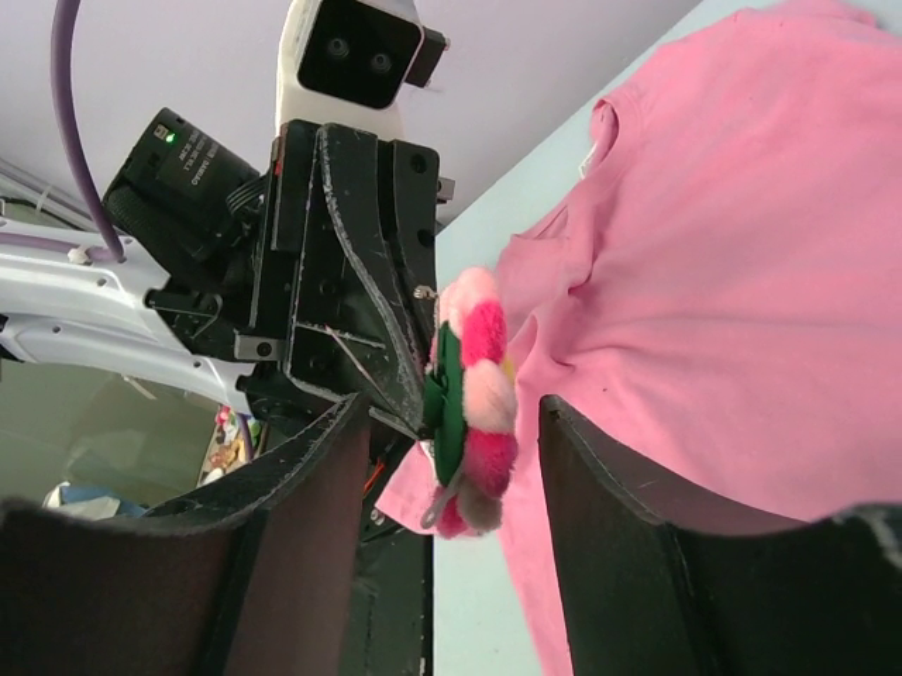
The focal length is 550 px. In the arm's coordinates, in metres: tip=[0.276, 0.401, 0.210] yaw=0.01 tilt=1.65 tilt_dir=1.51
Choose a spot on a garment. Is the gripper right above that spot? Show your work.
Garment: at (706, 296)
Spot straight below the gripper: (452, 403)
Error right in the image ≈ 0.040 m
Error up in the image ≈ 0.167 m
Image right, in the arm's axes = (cos(yaw), sin(yaw)) = (cos(0.01), sin(0.01)) = (1.000, 0.010)
Image up, in the arm's axes = (-sin(yaw), cos(yaw)) = (-0.010, 1.000)
Move = error right × image right + error up × image up = 0.040 × (1.000, 0.010) + 0.167 × (-0.010, 1.000) = (0.038, 0.167) m
Target = tip + move = (0.276, 0.401) + (0.038, 0.167) = (0.314, 0.568) m
Distance to move = √(0.038² + 0.167²) = 0.171 m
Lined up (within 0.02 m)? 0.171 ≥ 0.02, so no
